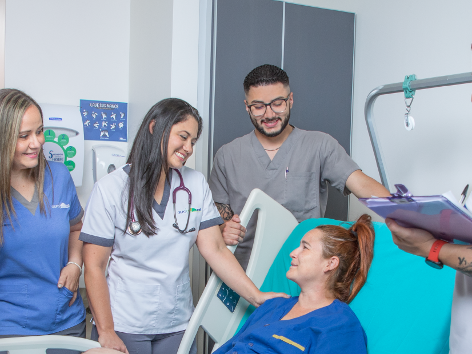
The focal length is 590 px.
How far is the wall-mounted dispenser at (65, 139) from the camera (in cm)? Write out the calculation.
Opposite edges: (68, 105), (75, 185)
Actual span: about 38.2 cm
Span in pixels = sqrt((75 - 68)^2 + (185 - 105)^2) = 80 px
Depth = focal length * actual span / span in pixels = 590 * 38.2 / 80 = 281.7 cm
